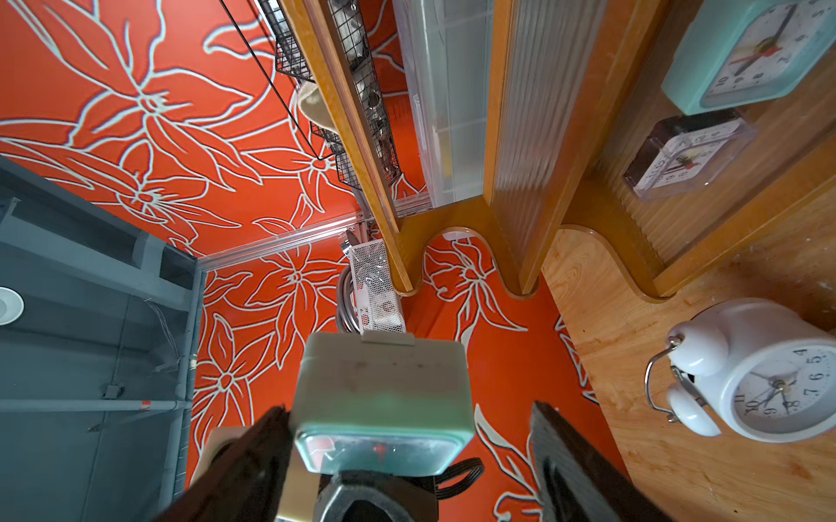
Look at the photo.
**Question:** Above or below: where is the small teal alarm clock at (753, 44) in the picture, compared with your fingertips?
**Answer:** The small teal alarm clock at (753, 44) appears above the fingertips in the picture.

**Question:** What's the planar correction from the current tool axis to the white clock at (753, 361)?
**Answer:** It's 22.1 cm to the right and 5.4 cm down in the gripper's frame.

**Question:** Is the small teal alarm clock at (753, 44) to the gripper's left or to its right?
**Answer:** Right, that's it.

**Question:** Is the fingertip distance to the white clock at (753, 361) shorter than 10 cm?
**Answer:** No

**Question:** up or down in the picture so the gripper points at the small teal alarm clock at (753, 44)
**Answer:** I'd say up.

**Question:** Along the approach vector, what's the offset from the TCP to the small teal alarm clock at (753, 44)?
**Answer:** Approx. 12.6 cm.

